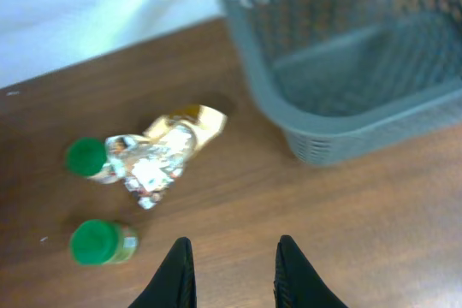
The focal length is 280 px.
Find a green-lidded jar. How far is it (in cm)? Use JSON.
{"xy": [103, 239], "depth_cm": 41.8}
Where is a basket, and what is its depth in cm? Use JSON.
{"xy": [372, 72], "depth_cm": 50.4}
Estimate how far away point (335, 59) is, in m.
0.525
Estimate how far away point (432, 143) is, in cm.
47.2
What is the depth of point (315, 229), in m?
0.457
